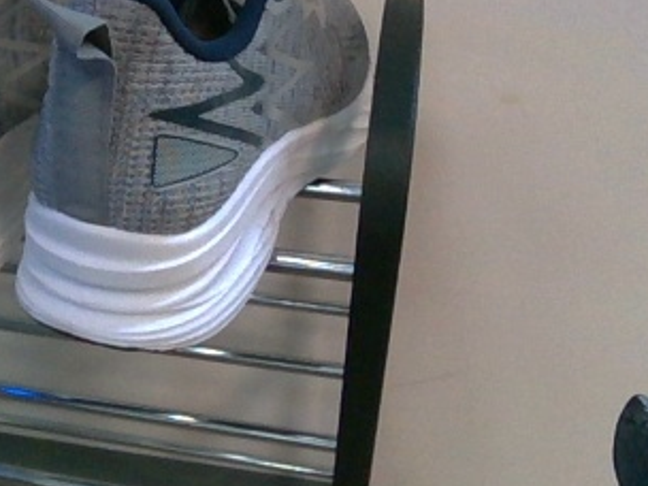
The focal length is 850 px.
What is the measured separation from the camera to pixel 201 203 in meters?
0.276

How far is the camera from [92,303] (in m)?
0.268

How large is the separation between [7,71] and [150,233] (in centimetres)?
8.6

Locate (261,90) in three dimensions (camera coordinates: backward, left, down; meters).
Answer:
(-0.288, 0.022, -0.052)

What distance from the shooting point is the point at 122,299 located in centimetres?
27.0

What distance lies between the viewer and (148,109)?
251 mm

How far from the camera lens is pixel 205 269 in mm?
290

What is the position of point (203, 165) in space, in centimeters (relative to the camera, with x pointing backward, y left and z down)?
(-27.2, 3.9, -2.5)

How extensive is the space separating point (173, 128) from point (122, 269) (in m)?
0.048

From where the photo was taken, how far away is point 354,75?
389 millimetres

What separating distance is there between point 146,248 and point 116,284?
0.016 meters

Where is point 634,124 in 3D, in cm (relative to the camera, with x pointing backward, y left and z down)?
(-56.2, -19.1, -7.4)

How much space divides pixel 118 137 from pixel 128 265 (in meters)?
0.042

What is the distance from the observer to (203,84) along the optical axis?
0.855ft

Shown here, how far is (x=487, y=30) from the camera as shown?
0.529 metres

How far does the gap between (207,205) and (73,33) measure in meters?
0.074

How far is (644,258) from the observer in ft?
2.023
